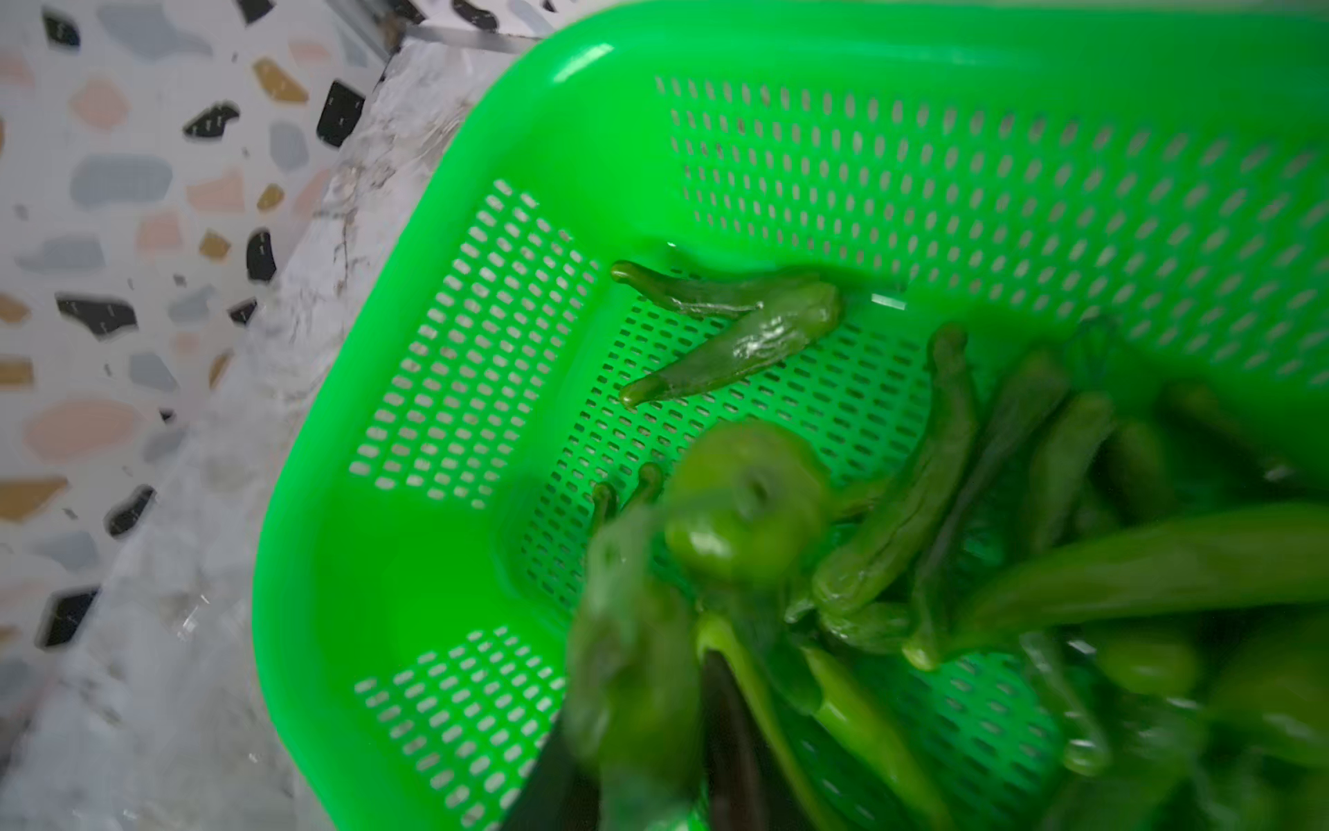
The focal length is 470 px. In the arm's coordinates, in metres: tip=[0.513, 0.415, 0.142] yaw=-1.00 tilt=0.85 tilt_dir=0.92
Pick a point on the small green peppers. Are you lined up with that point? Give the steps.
Small green peppers: at (725, 344)
Spot straight below the gripper: (754, 630)
Error right in the image ≈ -0.003 m
Error up in the image ≈ 0.110 m
Image right, in the arm's axes = (cos(yaw), sin(yaw)) = (cos(-1.00), sin(-1.00)) = (0.540, -0.841)
Image up, in the arm's axes = (-sin(yaw), cos(yaw)) = (0.841, 0.540)
Move = error right × image right + error up × image up = -0.003 × (0.540, -0.841) + 0.110 × (0.841, 0.540) = (0.091, 0.062) m
Goal = tip + move = (0.513, 0.415) + (0.091, 0.062) = (0.604, 0.477) m
Distance to move = √(0.091² + 0.062²) = 0.110 m
Lined up (within 0.02 m)? 0.110 ≥ 0.02, so no
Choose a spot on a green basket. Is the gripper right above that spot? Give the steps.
Green basket: at (431, 216)
Spot straight below the gripper: (754, 630)
Error right in the image ≈ -0.101 m
Error up in the image ≈ 0.144 m
Image right, in the arm's axes = (cos(yaw), sin(yaw)) = (cos(-1.00), sin(-1.00)) = (0.540, -0.841)
Image up, in the arm's axes = (-sin(yaw), cos(yaw)) = (0.841, 0.540)
Move = error right × image right + error up × image up = -0.101 × (0.540, -0.841) + 0.144 × (0.841, 0.540) = (0.067, 0.163) m
Goal = tip + move = (0.513, 0.415) + (0.067, 0.163) = (0.580, 0.578) m
Distance to move = √(0.067² + 0.163²) = 0.176 m
Lined up (within 0.02 m)? 0.176 ≥ 0.02, so no
